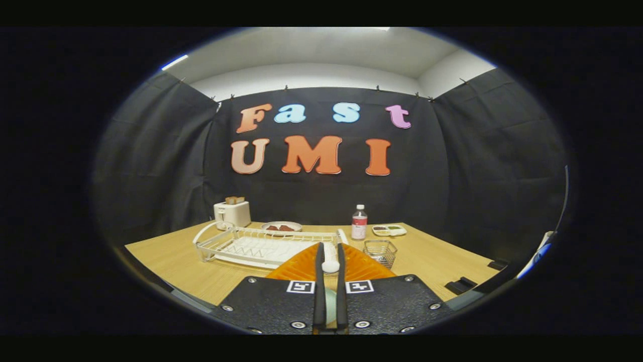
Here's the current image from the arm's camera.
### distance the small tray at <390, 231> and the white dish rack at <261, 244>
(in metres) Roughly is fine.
0.58 metres

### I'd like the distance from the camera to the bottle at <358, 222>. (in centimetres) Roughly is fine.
62 centimetres

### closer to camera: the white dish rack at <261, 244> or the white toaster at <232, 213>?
the white dish rack

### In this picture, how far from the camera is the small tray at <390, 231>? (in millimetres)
731 millimetres

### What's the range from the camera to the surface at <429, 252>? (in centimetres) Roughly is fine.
48 centimetres

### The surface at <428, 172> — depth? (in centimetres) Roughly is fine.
89 centimetres

